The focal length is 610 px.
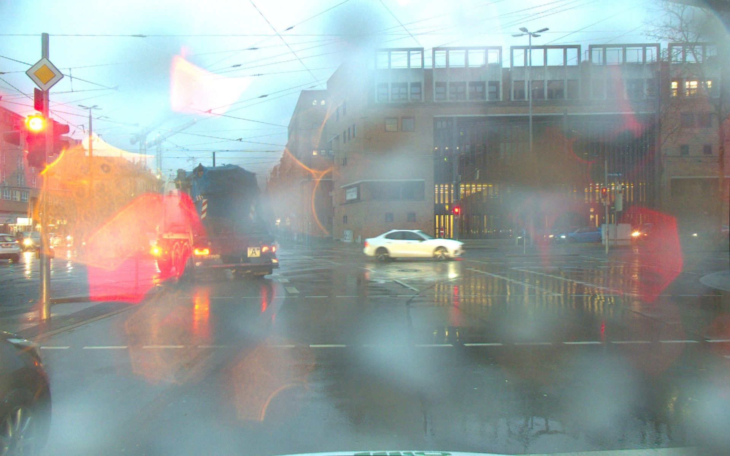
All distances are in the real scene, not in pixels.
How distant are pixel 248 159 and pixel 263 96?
3176mm

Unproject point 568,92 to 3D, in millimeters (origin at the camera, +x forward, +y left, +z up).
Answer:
(70660, -22687, 14432)

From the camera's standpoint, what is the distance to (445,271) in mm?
28246

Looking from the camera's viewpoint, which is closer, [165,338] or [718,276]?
[718,276]

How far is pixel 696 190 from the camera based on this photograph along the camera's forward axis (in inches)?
3096

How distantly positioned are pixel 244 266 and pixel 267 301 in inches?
48.8

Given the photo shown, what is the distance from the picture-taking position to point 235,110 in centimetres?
1858

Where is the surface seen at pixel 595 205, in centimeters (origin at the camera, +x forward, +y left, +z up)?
(6328, -2313, 190)

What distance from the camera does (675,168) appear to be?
2577 inches

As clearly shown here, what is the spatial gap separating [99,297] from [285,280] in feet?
20.2

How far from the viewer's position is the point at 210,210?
1841cm

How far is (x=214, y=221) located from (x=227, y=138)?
2.45 meters

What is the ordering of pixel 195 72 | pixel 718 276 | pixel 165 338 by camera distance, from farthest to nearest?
pixel 165 338, pixel 718 276, pixel 195 72

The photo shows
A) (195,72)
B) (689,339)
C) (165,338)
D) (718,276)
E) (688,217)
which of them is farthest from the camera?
(688,217)

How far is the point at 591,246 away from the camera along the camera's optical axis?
4191 cm

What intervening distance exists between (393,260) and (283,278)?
35.5ft

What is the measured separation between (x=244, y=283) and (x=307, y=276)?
1943mm

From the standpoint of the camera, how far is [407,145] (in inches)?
2623

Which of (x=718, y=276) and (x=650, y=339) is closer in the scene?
(x=650, y=339)

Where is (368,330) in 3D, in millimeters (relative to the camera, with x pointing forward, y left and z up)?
(9204, 32, -1512)

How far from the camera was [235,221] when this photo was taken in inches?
752

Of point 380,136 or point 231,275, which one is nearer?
point 231,275

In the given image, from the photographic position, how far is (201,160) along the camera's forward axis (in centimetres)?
1840
